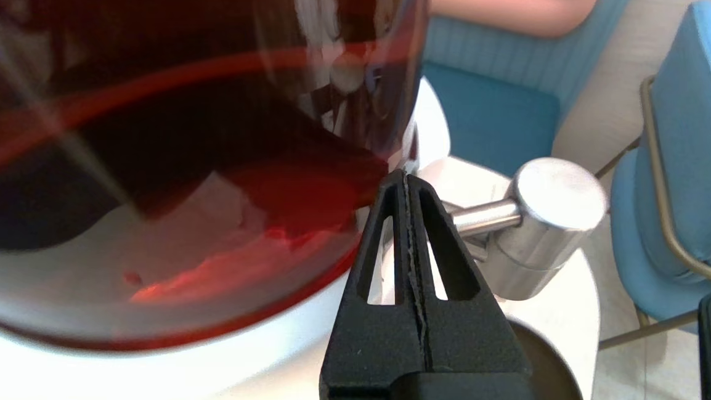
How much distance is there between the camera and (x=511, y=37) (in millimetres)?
945

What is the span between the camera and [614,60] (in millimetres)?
917

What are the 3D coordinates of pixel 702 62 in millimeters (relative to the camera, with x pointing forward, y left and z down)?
(625, -553, -218)

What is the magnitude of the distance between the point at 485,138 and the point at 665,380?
2.561 ft

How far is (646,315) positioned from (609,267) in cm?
44.7

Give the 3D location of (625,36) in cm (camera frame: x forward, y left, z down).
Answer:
(87.2, -59.8, -36.3)

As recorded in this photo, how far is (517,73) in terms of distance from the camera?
1000 mm

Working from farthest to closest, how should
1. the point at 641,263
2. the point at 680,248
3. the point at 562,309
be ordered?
the point at 641,263 > the point at 680,248 > the point at 562,309

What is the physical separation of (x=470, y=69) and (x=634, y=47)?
362 mm

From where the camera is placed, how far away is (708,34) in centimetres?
62.9

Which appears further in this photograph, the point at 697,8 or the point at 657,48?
the point at 657,48

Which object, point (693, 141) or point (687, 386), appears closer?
point (693, 141)

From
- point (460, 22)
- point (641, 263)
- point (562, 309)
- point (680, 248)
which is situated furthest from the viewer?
point (460, 22)

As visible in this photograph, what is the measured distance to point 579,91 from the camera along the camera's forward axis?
97.8cm

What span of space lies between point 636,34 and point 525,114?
0.907 ft

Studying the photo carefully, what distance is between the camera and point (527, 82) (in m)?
1.008

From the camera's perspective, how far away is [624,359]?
3.377 ft

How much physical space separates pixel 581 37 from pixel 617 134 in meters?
0.305

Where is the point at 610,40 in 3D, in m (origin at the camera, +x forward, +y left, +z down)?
(0.888, -0.574, -0.360)

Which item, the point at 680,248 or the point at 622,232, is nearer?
the point at 680,248

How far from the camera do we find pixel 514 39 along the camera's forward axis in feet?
3.101

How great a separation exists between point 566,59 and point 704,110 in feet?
1.242

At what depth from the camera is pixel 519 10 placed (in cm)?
86.0
